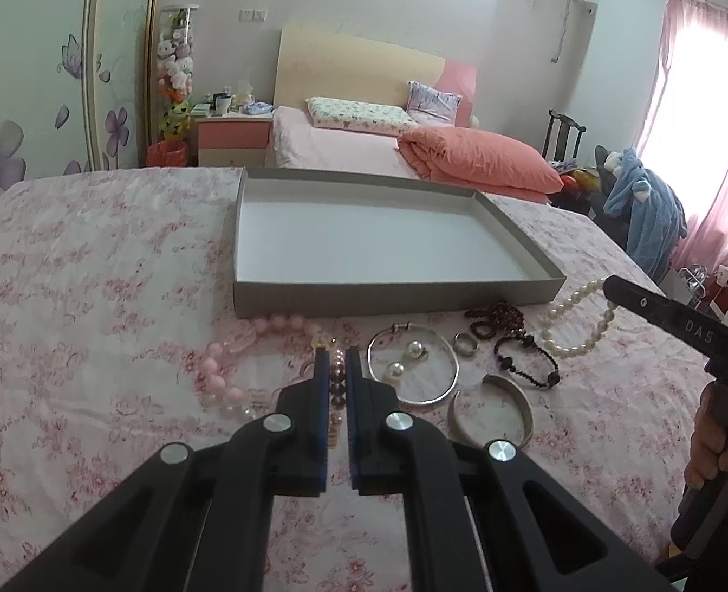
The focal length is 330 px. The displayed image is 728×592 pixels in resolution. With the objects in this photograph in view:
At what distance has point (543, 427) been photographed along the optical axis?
208mm

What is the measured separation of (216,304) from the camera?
0.761 ft

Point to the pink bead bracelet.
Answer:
(214, 366)

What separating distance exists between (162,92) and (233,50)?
53.4cm

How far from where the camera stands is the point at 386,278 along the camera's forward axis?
0.977 ft

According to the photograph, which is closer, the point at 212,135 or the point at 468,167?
the point at 468,167

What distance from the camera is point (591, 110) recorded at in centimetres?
209.7

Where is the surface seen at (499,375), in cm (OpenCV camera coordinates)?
(10.0, 5.9, 22.6)

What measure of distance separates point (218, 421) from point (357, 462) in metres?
0.134

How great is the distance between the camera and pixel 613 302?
0.620 ft

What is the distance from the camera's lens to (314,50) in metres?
1.678

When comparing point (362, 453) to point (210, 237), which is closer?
point (362, 453)

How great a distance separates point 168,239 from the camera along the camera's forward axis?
27.2 centimetres

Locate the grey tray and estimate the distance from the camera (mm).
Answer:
(392, 297), 248 mm

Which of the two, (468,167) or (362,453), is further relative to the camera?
(468,167)

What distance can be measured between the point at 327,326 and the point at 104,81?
1.691m

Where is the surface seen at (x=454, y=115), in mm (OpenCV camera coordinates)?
(686, -1299, 2119)

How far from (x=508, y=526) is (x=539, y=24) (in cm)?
329.7

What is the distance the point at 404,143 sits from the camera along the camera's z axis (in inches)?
61.36
